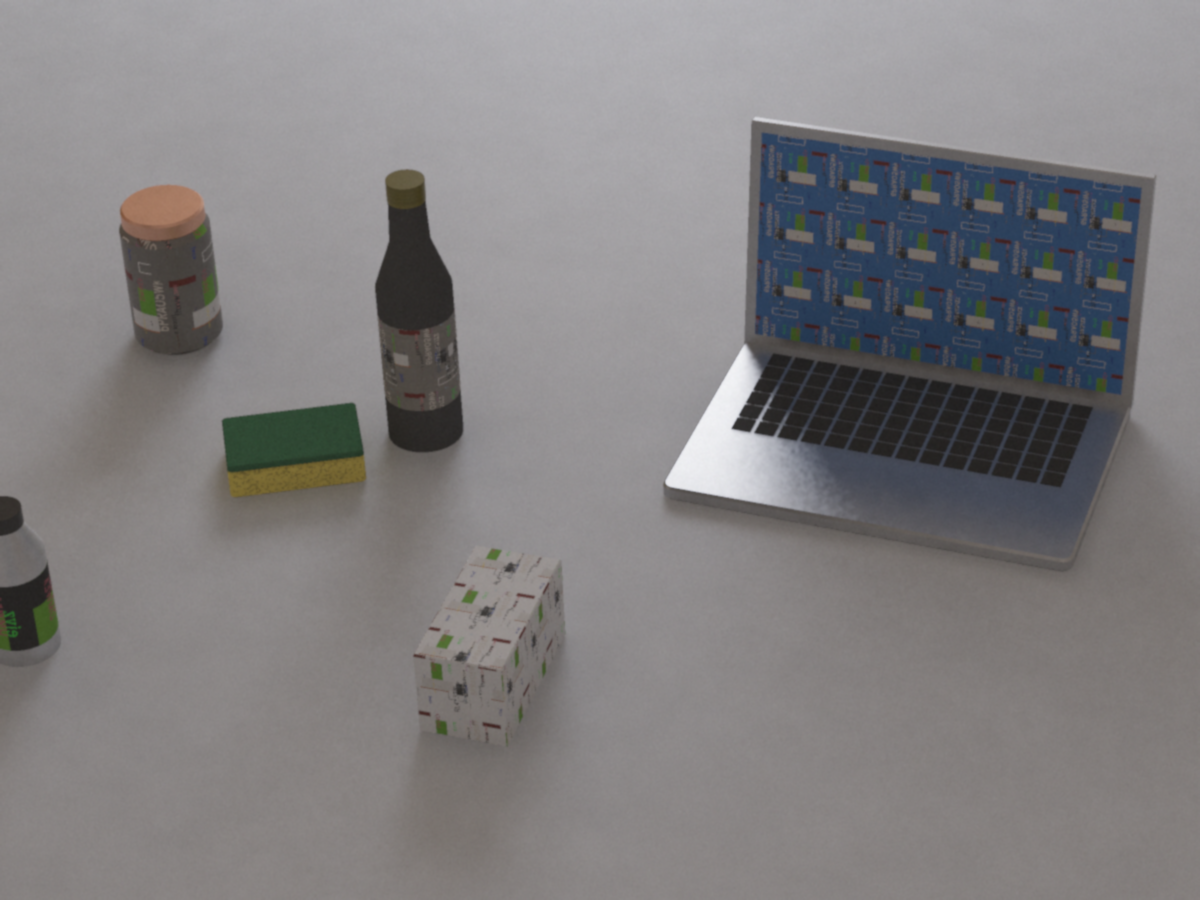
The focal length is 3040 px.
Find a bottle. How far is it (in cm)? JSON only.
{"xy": [417, 326], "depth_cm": 232.7}
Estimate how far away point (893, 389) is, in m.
2.42
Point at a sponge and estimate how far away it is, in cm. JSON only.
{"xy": [293, 450], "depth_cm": 235.1}
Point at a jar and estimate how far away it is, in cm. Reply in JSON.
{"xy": [170, 269], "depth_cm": 246.8}
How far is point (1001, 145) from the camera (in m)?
2.75
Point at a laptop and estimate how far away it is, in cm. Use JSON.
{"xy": [928, 344], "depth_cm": 242.8}
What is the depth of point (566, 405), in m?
2.44
